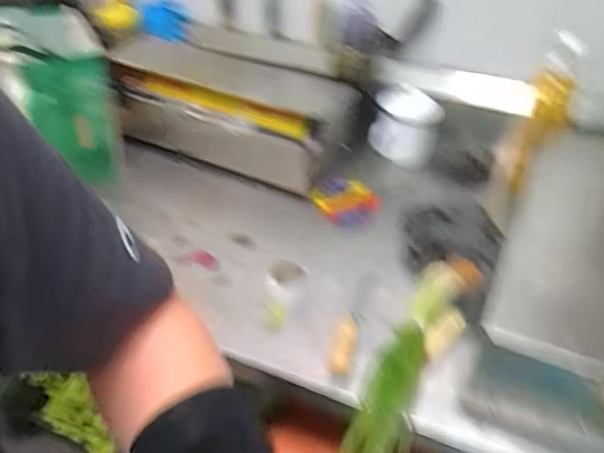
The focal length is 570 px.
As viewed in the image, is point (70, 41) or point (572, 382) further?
point (70, 41)

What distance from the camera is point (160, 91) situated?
1.061 metres

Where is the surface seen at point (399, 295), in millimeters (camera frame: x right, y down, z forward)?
(142, 101, 831)

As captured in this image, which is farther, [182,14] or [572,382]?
[182,14]

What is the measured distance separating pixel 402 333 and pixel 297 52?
0.684 m

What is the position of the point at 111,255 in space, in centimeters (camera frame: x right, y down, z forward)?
(-11.2, 1.7, 33.5)

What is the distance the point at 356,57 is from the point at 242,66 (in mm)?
243

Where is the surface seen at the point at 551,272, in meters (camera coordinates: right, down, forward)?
(0.324, 0.060, 0.738)

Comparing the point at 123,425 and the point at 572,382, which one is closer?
the point at 123,425

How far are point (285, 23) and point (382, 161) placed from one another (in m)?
0.352

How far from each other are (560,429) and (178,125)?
0.782 meters

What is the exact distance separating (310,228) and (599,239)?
472mm

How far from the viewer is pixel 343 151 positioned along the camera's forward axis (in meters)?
1.083

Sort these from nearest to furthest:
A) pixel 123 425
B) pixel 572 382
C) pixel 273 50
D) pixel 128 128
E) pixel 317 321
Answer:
pixel 123 425 → pixel 572 382 → pixel 317 321 → pixel 128 128 → pixel 273 50

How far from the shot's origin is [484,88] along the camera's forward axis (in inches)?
41.96

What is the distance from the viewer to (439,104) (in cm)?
108.4

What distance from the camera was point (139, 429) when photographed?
1.179ft

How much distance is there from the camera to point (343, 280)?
0.848 m

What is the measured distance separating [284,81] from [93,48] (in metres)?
0.370

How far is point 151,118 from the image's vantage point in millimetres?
1073

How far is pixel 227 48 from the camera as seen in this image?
1.247 metres

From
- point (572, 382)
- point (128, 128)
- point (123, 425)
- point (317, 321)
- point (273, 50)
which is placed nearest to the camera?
point (123, 425)

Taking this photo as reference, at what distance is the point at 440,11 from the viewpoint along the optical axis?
1071mm
